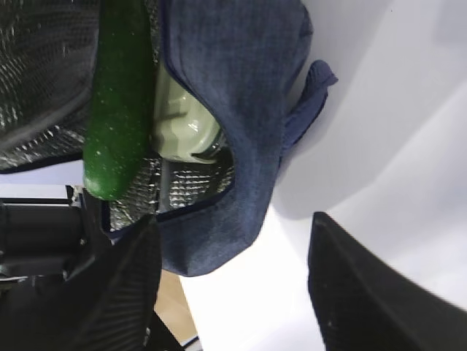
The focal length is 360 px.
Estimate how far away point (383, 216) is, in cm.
20.8
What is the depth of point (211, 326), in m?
0.33
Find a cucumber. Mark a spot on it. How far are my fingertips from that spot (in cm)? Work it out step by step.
Where the fingertips would meet: at (231, 237), depth ≈ 12.1 cm
Cucumber: at (115, 148), depth ≈ 24.0 cm
Ahead = object depth − fingertip depth = 24.0 − 12.1 = 11.9 cm
Right of the fingertips ≈ -7.9 cm
Down from the fingertips ≈ -3.5 cm
Straight-line distance = √(ahead² + right² + down²) = √(11.9² + (-7.9)² + (-3.5)²) = 14.7 cm
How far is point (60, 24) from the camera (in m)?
0.26
